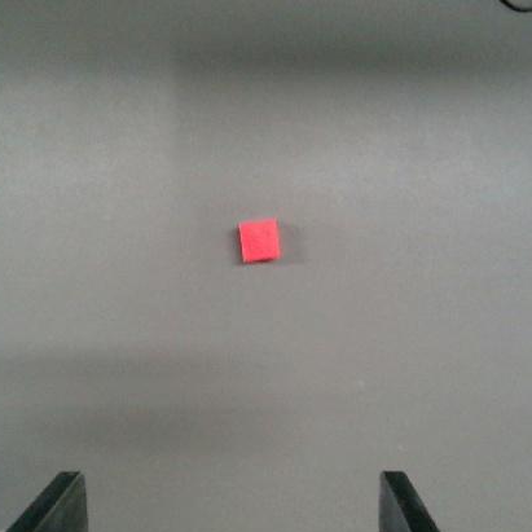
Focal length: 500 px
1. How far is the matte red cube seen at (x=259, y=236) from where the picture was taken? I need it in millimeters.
491
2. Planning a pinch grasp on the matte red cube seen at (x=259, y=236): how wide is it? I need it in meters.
0.037
